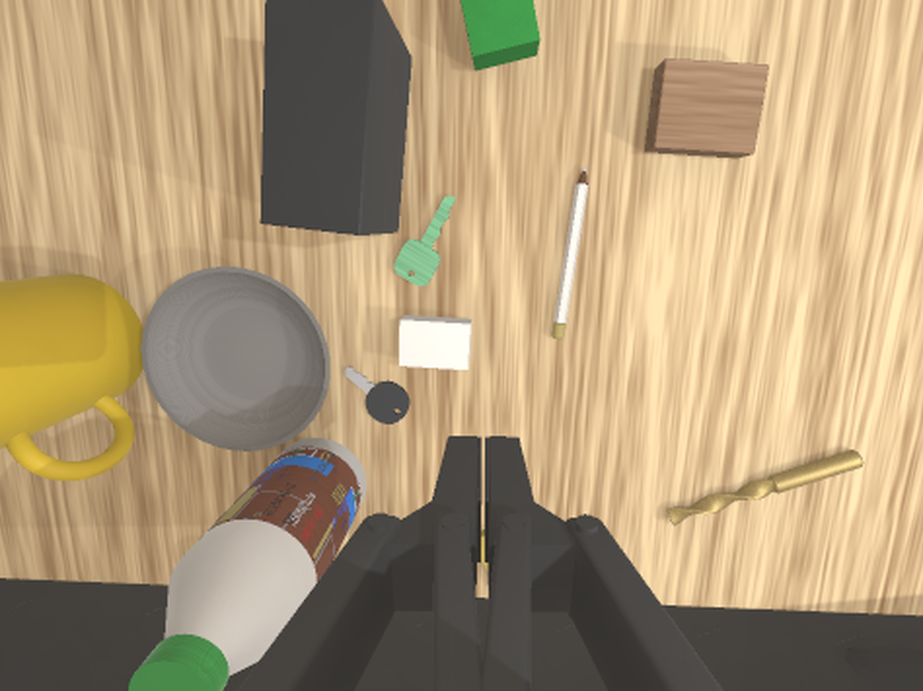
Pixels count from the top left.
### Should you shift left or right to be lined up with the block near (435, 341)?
left

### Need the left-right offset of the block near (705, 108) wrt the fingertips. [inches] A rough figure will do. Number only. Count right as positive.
4

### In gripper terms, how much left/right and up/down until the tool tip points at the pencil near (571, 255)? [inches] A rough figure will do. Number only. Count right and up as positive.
(2, 1)

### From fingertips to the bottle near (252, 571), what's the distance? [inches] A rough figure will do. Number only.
5

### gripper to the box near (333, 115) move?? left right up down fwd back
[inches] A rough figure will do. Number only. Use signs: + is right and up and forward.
(-2, 4, 4)

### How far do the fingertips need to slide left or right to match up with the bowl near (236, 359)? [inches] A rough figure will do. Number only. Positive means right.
-6

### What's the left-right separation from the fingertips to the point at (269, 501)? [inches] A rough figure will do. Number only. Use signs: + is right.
-4

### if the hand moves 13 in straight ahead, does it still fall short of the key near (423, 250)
no

